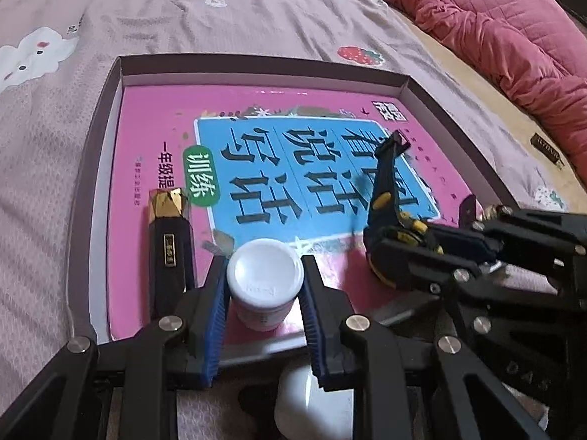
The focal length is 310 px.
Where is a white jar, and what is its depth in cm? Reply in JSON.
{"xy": [264, 276], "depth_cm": 9.9}
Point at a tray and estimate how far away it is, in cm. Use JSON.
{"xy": [88, 185], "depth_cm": 14.0}
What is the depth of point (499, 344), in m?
0.068
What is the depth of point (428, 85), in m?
0.387
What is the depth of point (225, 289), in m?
0.103
